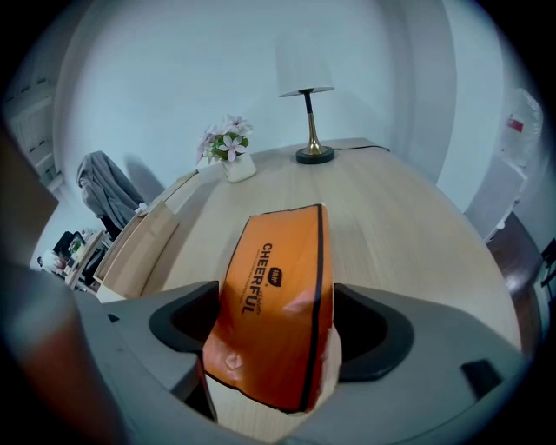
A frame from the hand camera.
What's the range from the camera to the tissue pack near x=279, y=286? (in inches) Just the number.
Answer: 3
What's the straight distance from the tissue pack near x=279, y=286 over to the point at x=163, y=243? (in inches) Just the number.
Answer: 12
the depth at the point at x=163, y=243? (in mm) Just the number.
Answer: 254
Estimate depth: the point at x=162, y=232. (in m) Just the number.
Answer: 0.26
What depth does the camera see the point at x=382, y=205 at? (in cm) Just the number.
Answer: 19
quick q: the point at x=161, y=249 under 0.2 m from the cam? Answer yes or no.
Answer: No.
